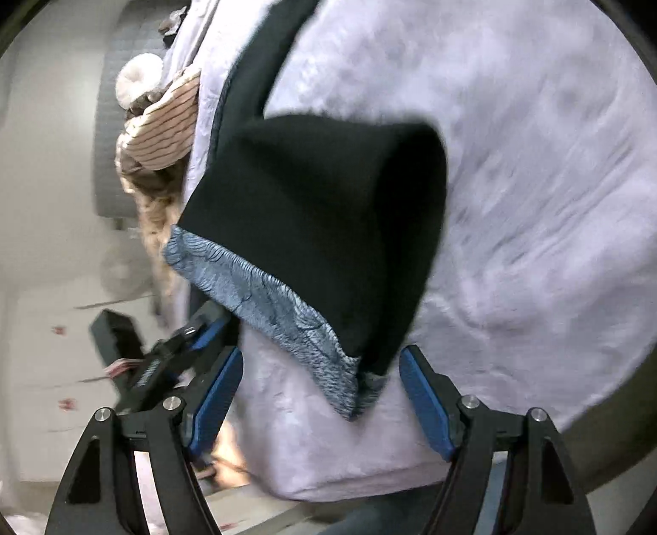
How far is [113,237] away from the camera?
1608 millimetres

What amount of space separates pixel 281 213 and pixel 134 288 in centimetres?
241.5

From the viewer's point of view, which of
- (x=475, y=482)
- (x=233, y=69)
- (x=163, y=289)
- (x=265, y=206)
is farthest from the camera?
(x=163, y=289)

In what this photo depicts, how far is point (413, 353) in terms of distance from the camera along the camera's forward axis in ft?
0.332

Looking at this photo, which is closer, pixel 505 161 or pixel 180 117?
pixel 505 161

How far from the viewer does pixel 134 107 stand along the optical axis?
339 millimetres

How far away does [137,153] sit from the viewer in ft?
1.213

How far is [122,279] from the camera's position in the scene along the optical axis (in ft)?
5.740

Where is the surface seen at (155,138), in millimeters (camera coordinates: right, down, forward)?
(-317, -246, 367)

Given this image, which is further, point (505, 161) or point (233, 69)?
point (233, 69)

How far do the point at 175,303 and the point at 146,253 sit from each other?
1.534 m

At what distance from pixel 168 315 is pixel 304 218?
1096 mm

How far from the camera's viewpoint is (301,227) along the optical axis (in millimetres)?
139

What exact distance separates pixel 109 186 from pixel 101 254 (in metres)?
0.659

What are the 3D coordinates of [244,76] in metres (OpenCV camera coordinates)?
(-0.087, -0.206, 0.216)

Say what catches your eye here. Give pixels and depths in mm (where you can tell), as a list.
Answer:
- blue band (283, 314)
- pillow (165, 132): 370 mm
- pants (318, 229)
- white pompom (140, 77)

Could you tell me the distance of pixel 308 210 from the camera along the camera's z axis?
0.133 metres

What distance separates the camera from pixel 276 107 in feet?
0.573
